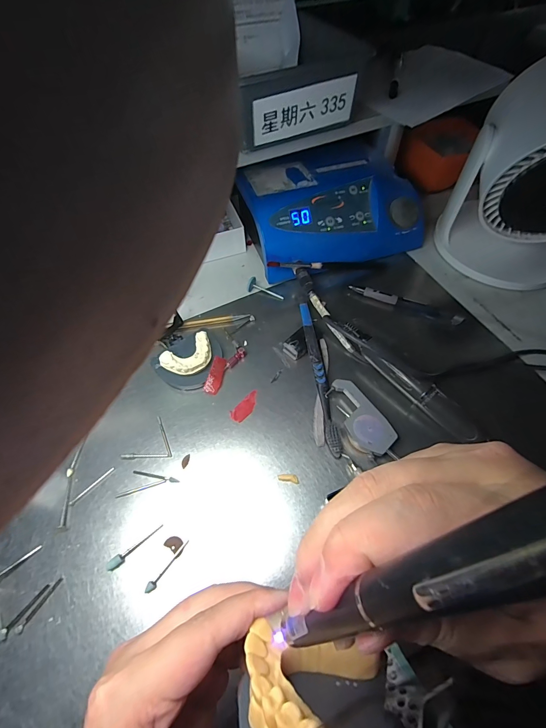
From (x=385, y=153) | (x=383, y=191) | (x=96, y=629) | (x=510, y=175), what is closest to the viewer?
(x=96, y=629)

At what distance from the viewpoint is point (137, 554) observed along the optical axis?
268 millimetres

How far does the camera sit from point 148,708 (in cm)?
13.1

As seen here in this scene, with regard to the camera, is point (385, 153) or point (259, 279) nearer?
point (259, 279)

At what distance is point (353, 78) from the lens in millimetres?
324

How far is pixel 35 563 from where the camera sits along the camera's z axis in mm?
266

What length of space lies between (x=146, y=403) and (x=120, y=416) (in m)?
0.028

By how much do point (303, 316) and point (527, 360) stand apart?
25.0cm

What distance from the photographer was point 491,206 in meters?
0.386

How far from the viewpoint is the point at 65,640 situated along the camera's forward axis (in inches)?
9.45

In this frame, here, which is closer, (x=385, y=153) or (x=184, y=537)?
(x=184, y=537)

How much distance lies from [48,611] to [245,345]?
0.276 metres

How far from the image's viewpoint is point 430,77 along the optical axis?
0.439 meters

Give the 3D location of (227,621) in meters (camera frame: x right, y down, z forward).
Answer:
(-0.021, 0.115, 0.150)

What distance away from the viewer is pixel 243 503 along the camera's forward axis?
0.292m

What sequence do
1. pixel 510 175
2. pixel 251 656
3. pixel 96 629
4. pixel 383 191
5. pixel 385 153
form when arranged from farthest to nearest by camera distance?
pixel 385 153
pixel 383 191
pixel 510 175
pixel 96 629
pixel 251 656

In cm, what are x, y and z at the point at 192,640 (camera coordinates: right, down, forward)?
(-3.5, 11.8, 14.4)

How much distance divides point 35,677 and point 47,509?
0.363ft

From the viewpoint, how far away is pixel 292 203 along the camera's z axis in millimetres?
396

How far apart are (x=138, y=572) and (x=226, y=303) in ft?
0.946

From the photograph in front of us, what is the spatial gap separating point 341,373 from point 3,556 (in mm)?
334

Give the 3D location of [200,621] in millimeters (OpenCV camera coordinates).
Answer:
(-32, 114, 150)

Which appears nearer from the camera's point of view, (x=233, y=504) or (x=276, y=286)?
(x=233, y=504)
